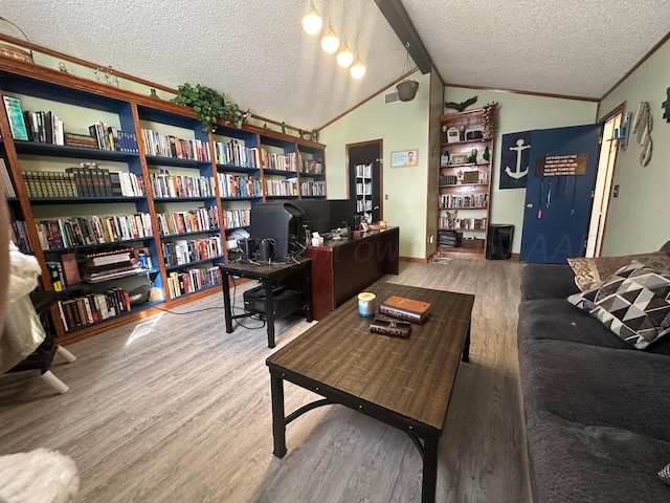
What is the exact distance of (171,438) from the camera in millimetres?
1387

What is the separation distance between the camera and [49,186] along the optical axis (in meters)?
2.15

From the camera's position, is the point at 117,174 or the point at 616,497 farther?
the point at 117,174

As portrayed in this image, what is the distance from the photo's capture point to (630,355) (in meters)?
1.17

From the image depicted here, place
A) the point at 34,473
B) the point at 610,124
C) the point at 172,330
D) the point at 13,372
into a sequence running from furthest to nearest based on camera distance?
1. the point at 610,124
2. the point at 172,330
3. the point at 13,372
4. the point at 34,473

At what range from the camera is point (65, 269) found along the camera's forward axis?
2236mm

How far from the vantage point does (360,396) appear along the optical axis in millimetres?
999

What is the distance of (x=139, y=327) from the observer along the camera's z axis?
2477 millimetres

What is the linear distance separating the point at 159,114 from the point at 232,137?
93 cm

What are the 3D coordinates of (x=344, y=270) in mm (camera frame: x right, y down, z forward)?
(90, 175, 2607)

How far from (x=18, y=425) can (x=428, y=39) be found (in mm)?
4534

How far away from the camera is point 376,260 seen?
3336 mm

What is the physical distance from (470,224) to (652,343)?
141 inches

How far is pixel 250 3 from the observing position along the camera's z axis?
7.68ft

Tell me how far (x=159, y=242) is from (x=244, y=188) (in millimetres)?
1212

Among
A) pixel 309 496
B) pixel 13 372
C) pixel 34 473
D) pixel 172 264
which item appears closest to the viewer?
pixel 34 473

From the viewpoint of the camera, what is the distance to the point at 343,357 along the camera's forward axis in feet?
3.95

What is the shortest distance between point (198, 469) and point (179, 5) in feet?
9.77

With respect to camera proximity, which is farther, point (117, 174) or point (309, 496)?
point (117, 174)

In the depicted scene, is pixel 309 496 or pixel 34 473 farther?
pixel 309 496

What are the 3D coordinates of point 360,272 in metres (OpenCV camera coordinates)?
(0.26, 0.22, 2.95)

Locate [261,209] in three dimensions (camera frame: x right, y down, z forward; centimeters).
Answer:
(-62, -36, 243)

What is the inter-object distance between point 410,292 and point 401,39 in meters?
2.73
